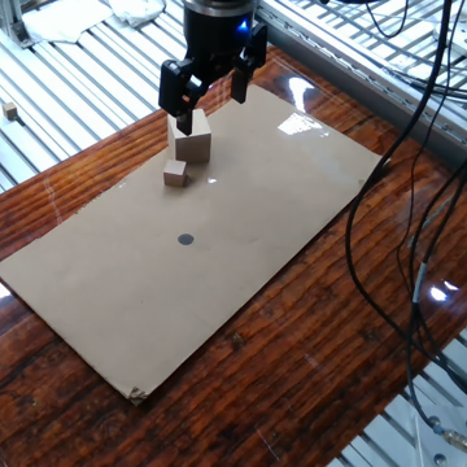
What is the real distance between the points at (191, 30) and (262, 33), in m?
0.104
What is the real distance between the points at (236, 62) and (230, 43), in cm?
5.7
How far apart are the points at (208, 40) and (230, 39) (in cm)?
2.3
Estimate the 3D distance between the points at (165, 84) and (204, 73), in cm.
4.6
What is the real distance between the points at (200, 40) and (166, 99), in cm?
7.9
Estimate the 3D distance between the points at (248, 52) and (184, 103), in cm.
11.7
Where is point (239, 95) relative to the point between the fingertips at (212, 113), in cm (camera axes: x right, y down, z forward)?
3.5, -2.5, 0.9
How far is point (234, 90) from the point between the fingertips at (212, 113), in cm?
4.4
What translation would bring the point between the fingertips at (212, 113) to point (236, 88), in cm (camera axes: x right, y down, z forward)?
3.1, -3.2, 0.7
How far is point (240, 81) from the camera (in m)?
0.739
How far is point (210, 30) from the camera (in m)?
0.614
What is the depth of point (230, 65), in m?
0.691
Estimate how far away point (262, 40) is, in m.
0.701
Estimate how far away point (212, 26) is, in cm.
61.0
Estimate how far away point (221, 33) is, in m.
0.615
